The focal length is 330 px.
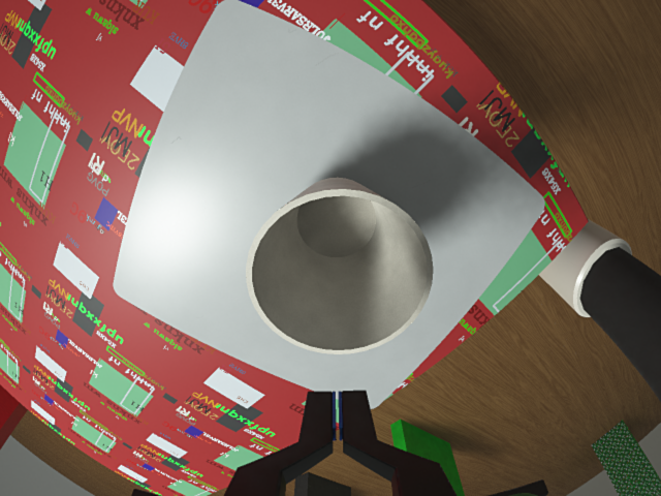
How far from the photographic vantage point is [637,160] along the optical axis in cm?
89.4

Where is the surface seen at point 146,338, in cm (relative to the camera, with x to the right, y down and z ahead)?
(-19.0, 9.3, 29.0)

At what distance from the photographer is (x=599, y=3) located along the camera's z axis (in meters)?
0.66

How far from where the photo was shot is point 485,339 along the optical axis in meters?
1.22

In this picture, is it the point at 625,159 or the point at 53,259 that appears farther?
the point at 625,159

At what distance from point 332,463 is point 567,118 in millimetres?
2011

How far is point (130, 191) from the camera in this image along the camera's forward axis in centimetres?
22.9

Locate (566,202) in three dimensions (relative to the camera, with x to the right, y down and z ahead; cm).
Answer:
(20.7, -4.0, 23.3)

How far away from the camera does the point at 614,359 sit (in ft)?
4.42

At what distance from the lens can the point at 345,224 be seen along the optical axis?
0.780 ft

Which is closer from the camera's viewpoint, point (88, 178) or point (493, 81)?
point (493, 81)

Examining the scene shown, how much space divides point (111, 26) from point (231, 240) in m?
0.21

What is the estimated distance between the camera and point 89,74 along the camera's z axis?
7.38 inches

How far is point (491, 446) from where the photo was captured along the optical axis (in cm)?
159.7

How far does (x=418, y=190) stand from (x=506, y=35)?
3.111 ft

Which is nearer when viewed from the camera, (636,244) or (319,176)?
(319,176)

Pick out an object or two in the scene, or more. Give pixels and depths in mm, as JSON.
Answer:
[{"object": "cup", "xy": [339, 269], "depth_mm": 235}]

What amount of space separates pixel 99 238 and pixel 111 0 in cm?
20.8
